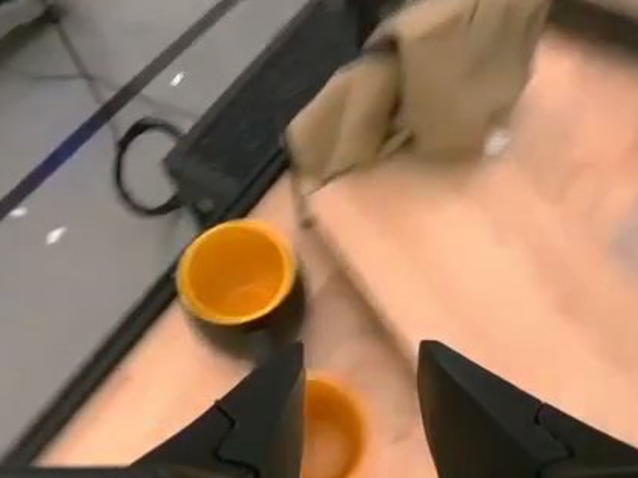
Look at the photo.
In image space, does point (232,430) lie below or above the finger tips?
below
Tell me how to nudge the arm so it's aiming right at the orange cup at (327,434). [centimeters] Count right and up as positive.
-0.4, -20.6
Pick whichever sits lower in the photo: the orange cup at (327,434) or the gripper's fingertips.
the orange cup at (327,434)
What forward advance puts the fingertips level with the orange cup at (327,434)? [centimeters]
24.8
